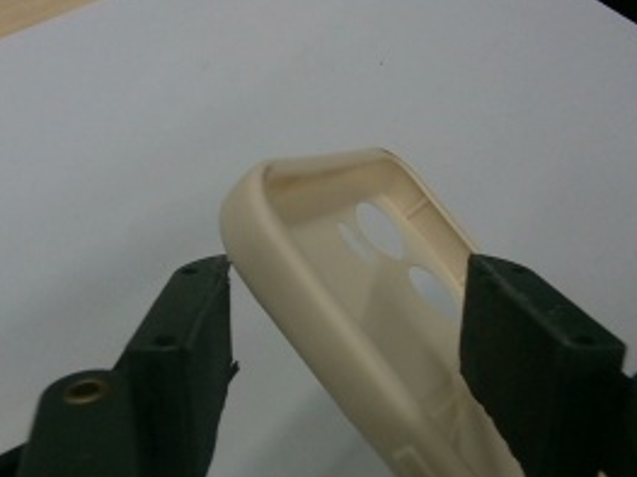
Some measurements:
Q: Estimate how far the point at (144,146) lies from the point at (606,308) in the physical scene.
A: 24.0cm
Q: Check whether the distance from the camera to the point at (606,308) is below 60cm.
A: yes
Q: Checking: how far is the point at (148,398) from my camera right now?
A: 7.0cm
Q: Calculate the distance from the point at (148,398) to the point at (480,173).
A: 25.1cm
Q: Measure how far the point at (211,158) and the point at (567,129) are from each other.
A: 20.9cm
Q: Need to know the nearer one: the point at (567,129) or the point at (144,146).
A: the point at (144,146)
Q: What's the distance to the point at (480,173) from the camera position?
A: 28.8cm
